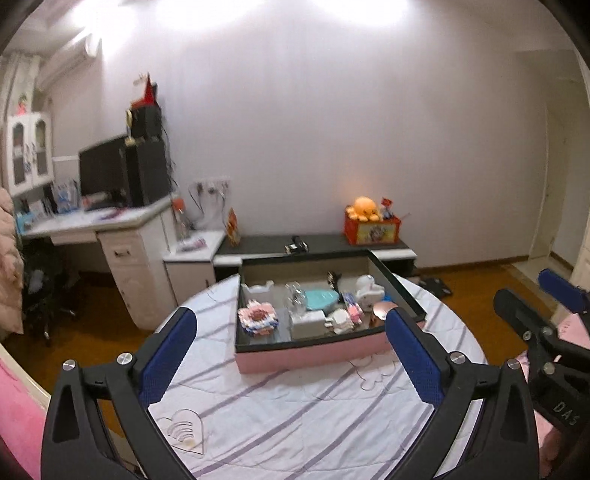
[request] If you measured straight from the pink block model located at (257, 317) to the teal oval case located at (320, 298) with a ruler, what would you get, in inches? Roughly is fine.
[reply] 5
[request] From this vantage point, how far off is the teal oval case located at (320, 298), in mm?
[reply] 381
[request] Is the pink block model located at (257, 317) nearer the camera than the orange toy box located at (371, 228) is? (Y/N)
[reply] Y
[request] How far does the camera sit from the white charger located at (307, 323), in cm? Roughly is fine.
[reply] 32
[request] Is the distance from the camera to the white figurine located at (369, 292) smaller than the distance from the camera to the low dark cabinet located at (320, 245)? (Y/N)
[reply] Y
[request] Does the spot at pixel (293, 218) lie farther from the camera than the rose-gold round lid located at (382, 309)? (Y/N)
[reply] Y
